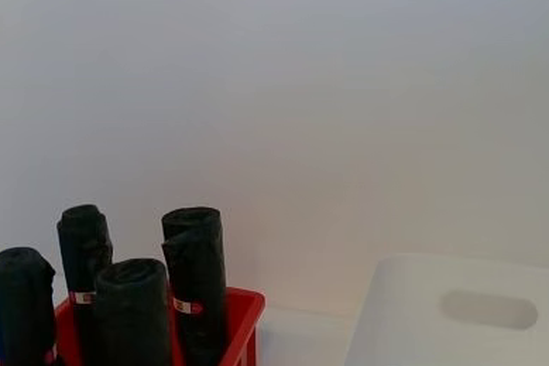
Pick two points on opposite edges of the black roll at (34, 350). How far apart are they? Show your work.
Actual size ≈ 3.6 cm
Edge pixels: (0, 357), (54, 347)
Size in pixels = √((54 − 0)² + (357 − 347)²) = 55 px
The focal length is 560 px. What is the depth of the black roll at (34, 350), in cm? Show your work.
Distance from the camera = focal length × actual size ÷ size in pixels = 560 × 3.6 ÷ 55 = 36.7 cm
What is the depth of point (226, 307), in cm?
47.5
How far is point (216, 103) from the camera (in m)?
0.560
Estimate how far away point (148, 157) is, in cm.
60.4
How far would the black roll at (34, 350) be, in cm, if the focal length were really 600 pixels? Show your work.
Distance from the camera = focal length × actual size ÷ size in pixels = 600 × 3.6 ÷ 55 = 39.3 cm
